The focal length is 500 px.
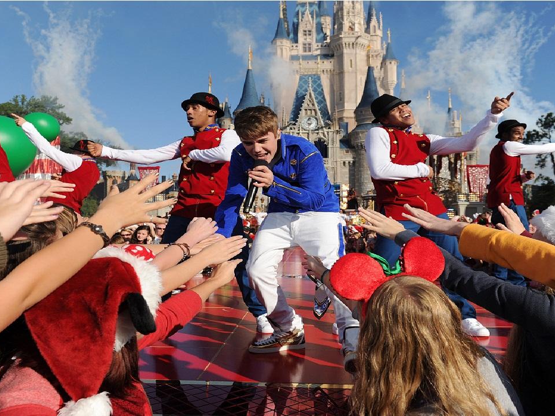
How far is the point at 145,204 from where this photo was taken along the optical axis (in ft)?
4.90

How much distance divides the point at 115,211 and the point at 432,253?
113cm

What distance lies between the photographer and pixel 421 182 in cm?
413

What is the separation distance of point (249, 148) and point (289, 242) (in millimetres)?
783

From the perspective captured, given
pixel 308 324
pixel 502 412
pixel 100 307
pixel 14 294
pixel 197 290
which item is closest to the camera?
pixel 14 294

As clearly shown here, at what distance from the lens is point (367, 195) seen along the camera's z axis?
50.1 meters

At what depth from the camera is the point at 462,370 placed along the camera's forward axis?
5.02ft

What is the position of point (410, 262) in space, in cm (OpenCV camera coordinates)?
(48, 19, 182)

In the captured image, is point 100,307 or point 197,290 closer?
point 100,307

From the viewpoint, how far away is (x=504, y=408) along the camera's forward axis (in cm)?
158

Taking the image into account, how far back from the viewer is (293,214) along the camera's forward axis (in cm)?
379

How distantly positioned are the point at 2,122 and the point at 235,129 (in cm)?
470

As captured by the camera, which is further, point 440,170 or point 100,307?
point 440,170

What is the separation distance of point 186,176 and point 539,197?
38858mm

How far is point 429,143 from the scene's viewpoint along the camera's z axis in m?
4.33

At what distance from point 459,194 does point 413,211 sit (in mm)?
44444

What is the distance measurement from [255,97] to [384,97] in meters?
63.9

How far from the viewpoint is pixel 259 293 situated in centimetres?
371

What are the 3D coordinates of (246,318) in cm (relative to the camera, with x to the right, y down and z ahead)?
(-31, 110, 502)

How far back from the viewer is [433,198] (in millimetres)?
4169

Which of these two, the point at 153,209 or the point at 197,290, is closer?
the point at 153,209

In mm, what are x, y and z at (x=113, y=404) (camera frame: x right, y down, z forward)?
(-502, 603, 1515)

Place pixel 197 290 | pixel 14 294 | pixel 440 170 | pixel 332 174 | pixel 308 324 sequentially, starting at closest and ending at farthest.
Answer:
pixel 14 294 < pixel 197 290 < pixel 308 324 < pixel 440 170 < pixel 332 174
